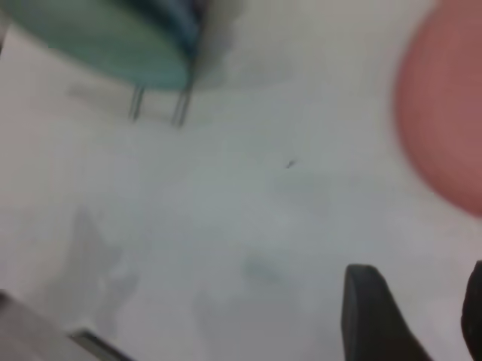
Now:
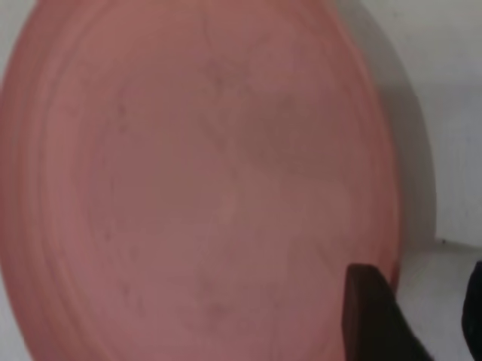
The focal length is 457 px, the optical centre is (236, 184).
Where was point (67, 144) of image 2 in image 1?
[464, 50]
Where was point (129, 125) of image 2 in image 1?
out of view
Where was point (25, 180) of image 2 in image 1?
[414, 68]
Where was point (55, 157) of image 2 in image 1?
[448, 57]
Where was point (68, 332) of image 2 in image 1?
[430, 167]
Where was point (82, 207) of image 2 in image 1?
[465, 91]
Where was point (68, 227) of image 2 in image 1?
[446, 103]
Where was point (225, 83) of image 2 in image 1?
out of view
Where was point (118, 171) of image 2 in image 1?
out of view
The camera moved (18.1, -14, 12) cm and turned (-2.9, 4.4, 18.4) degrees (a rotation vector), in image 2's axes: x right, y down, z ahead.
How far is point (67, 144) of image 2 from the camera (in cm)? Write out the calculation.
Match in image 1: (464, 50)
Lens distortion: small
Corrected for the turn = (464, 50) rotated by (2.9, -4.4, -18.4) degrees = (370, -30)
Parallax in x = 370 − 67 = 303 px
Pixels from centre = 370 − 236 = 134 px
Depth = (focal length × move right − pixels from centre × move ahead) / parallax = (457 × 18.1 − 134 × 12) / 303 = (8271.7 − 1608) / 303 = 6663.7 / 303 = 22.0 cm
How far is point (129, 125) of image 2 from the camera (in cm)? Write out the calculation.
Match in image 1: out of view, so can't triangulate
Depth ≈ 20.0 cm
